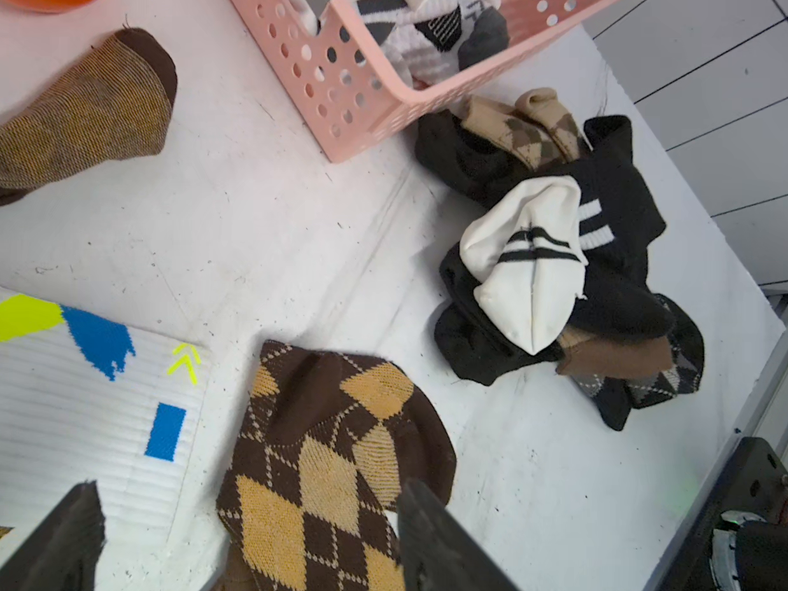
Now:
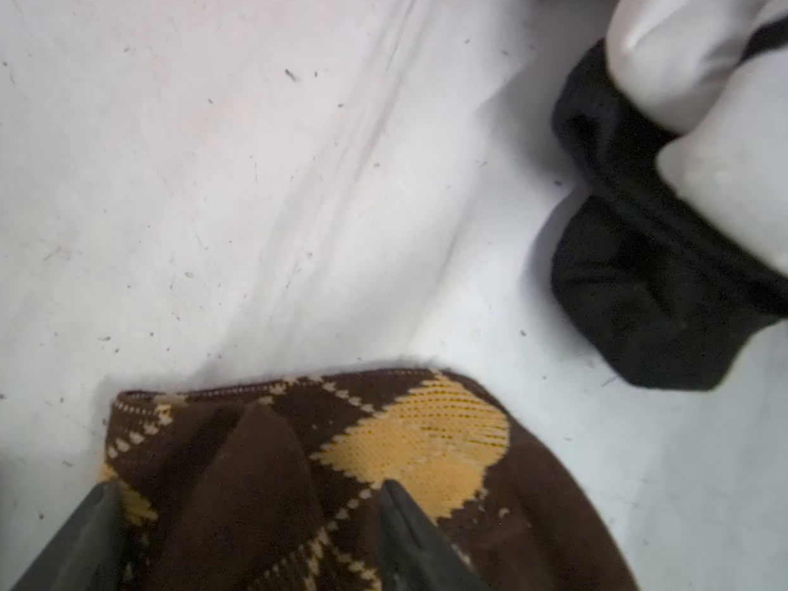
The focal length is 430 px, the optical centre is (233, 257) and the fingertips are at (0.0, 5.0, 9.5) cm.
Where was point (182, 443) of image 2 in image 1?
[294, 362]
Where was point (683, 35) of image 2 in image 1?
[483, 248]
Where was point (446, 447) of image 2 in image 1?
[389, 390]
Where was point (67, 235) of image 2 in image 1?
[245, 271]
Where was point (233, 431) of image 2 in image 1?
[317, 363]
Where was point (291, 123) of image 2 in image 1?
[338, 245]
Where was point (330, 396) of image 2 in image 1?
[345, 361]
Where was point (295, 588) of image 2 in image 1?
[329, 432]
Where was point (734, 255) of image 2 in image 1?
[496, 332]
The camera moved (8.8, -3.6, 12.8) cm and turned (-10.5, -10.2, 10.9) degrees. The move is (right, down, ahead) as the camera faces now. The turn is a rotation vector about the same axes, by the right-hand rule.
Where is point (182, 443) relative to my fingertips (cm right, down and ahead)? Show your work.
Match in image 1: (294, 362)
Lens distortion: small
Without the rotation = (294, 362) rotated by (10.5, 10.2, -10.9) degrees = (384, 263)
Disparity in x = 384 − 182 = 202 px
Pixels from centre = 384 − 233 = 151 px
Depth = (focal length × move right − pixels from centre × move ahead) ÷ disparity = (430 × 8.8 − 151 × 12.8) ÷ 202 = (3784 − 1932.8) ÷ 202 = 1851.2 ÷ 202 = 9.2 cm
Right of the camera ≈ -1.1 cm
Down from the camera ≈ 3.7 cm
Offset = (right, down, depth) − fingertips = (-1.1, 3.7, 9.2) − (0.0, 5.0, 9.5) = (-1.1, -1.3, -0.3) cm
Between the fingers? maybe
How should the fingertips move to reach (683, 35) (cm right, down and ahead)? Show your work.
Match in image 1: (483, 248)
Lens distortion: small
Without the rotation = (483, 248) rotated by (10.5, 10.2, -10.9) degrees = (594, 97)
Disparity in x = 594 − 683 = -89 px
Pixels from centre = 594 − 233 = 361 px
Depth = (focal length × move right − pixels from centre × move ahead) ÷ disparity = (430 × 8.8 − 361 × 12.8) ÷ (-89) = (3784 − 4620.8) ÷ (-89) = -836.8 ÷ (-89) = 9.4 cm
Right of the camera ≈ 9.9 cm
Down from the camera ≈ -4.6 cm
Offset = (right, down, depth) − fingertips = (9.9, -4.6, 9.4) − (0.0, 5.0, 9.5) = (9.9, -9.6, -0.1) cm
Between the fingers? no
